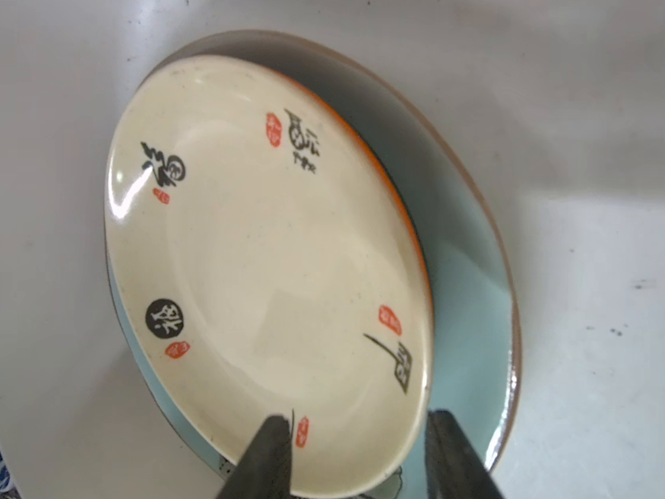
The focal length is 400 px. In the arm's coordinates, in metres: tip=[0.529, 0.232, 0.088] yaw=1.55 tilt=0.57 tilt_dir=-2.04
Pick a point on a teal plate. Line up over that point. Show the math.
Teal plate: at (472, 283)
Spot straight below the gripper: (400, 371)
Offset right in the image ≈ 0.016 m
Offset up in the image ≈ 0.023 m
Image right, in the arm's axes = (cos(yaw), sin(yaw)) = (cos(1.55), sin(1.55)) = (0.021, 1.000)
Image up, in the arm's axes = (-sin(yaw), cos(yaw)) = (-1.000, 0.021)
Move = offset right × image right + offset up × image up = 0.016 × (0.021, 1.000) + 0.023 × (-1.000, 0.021) = (-0.023, 0.016) m
New position = tip + move = (0.529, 0.232) + (-0.023, 0.016) = (0.506, 0.248) m
Length of the move = √((-0.023)² + 0.016²) = 0.028 m
Lined up to begin with (within 0.02 m)? 0.028 ≥ 0.02, so no
